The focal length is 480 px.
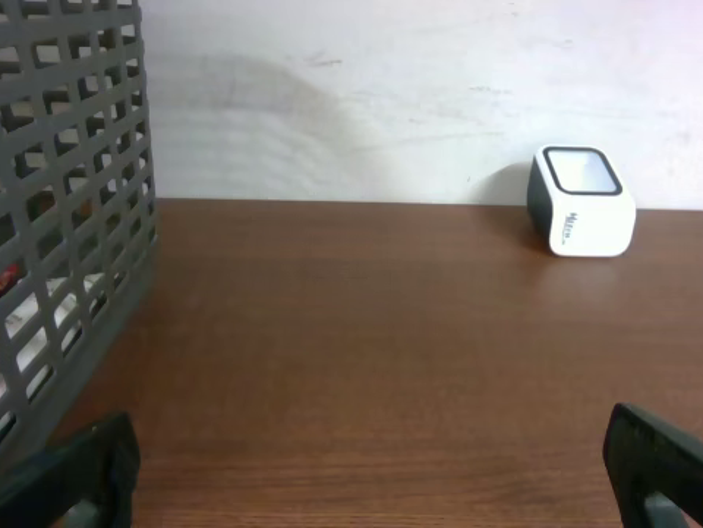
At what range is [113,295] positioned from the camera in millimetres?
371

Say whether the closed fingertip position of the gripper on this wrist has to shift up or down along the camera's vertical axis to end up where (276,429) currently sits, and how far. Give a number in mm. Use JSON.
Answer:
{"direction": "down", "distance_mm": 73}

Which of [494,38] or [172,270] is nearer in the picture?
[172,270]

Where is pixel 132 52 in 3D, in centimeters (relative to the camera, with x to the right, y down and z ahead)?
(-15.9, -15.4, 35.2)

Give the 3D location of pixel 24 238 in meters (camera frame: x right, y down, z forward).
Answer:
(-0.166, -0.013, 0.248)

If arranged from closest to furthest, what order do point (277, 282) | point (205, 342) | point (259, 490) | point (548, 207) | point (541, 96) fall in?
point (259, 490)
point (205, 342)
point (277, 282)
point (548, 207)
point (541, 96)

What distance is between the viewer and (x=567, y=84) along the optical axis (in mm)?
554

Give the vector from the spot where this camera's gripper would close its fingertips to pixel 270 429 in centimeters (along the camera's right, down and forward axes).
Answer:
(-5.6, 7.3, 21.6)

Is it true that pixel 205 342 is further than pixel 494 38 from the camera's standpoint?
No

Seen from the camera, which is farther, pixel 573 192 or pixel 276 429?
pixel 573 192

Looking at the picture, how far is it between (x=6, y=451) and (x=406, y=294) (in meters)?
0.311

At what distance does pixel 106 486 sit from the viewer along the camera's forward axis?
0.285ft

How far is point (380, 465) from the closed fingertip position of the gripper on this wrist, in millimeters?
211

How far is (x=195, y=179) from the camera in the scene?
0.636 m

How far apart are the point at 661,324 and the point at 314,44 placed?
46.3 centimetres

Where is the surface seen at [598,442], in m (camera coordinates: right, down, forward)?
(0.161, 0.116, 0.301)

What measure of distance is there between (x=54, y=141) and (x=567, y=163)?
0.488 metres

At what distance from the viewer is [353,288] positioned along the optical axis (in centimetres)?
45.6

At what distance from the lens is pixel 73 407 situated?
32.6cm

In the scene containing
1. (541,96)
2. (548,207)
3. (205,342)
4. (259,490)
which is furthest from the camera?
(541,96)

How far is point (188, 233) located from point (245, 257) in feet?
0.300

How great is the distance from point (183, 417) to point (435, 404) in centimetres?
17.0

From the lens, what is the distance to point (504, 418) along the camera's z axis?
318 millimetres

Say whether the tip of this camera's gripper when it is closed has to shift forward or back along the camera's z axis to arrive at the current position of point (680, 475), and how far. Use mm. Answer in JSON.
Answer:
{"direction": "back", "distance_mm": 24}

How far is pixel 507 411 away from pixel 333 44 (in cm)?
43.7

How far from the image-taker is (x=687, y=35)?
0.522m

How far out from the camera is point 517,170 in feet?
2.002
